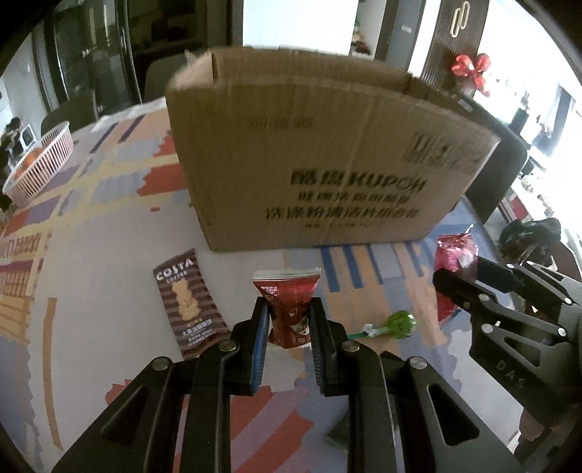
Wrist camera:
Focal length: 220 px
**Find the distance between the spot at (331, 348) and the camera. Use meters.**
0.074

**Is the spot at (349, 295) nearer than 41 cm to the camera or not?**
yep

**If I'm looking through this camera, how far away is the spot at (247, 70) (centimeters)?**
17.3

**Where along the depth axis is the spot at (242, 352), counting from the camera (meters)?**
0.074

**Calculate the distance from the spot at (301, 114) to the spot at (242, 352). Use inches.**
4.3

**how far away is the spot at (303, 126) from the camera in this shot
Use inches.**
4.0

